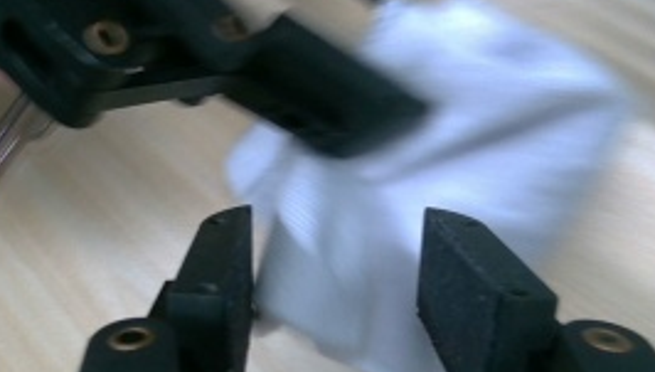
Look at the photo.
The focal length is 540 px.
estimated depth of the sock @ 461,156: 11.4 cm.
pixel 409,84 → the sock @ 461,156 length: 2.3 cm.
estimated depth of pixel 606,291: 14.2 cm.
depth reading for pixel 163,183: 18.3 cm.
